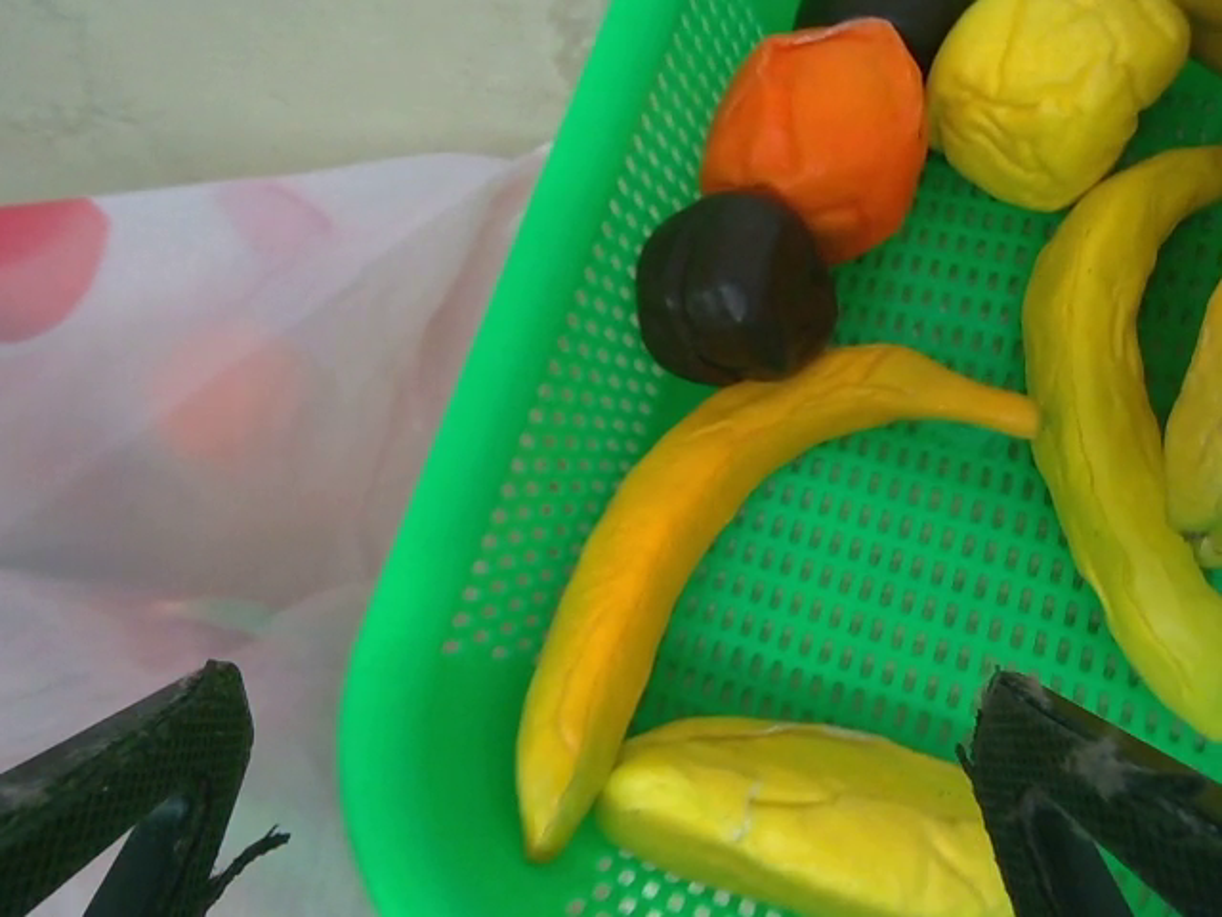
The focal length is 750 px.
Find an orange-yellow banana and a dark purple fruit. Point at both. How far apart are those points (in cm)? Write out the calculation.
Orange-yellow banana: pixel (671, 574), depth: about 22.4 cm
Dark purple fruit: pixel (736, 285), depth: about 21.5 cm
Offset in the image plane: about 8.6 cm
Depth offset = 22.4 - 21.5 = 0.9 cm
Total distance = sqrt(offset in the image plane^2 + depth offset^2) = sqrt(8.6^2 + 0.9^2) = 8.6 cm
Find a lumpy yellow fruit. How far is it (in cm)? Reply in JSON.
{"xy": [1062, 86], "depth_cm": 21.7}
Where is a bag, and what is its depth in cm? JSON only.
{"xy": [191, 383], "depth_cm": 23.6}
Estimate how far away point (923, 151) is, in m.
0.230
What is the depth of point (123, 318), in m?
0.224
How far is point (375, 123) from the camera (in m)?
0.356
